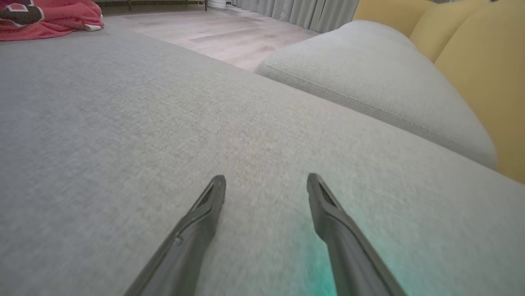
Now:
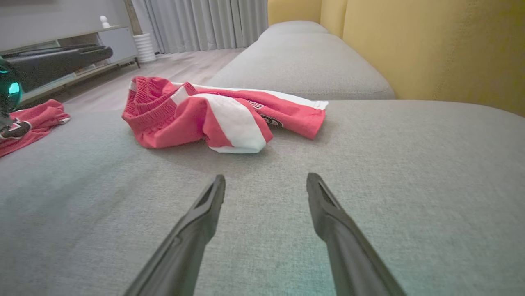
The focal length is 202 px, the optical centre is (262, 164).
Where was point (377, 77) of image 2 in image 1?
[486, 135]
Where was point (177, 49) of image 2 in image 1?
[249, 6]
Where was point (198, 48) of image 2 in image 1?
[270, 14]
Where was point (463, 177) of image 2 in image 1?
out of view
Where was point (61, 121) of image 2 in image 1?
[88, 26]
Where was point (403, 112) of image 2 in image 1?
out of view
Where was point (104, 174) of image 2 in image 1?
[83, 137]
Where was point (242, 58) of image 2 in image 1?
[324, 40]
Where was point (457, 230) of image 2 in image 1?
out of view
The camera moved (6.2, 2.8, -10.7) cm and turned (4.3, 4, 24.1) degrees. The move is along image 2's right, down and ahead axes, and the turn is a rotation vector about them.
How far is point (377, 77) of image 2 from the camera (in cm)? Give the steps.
Same point in image 1: (486, 135)
Lens distortion: too large to triangulate
Depth by eye ≈ 54.4 cm
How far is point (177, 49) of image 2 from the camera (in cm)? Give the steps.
Same point in image 1: (249, 6)
Lens distortion: small
Without the rotation = (249, 6) rotated by (-4.3, -4, -24.1) degrees = (178, 47)
Shift in y = 47 − 49 = -2 px, too small to triangulate
Depth by eye ≈ 340.2 cm
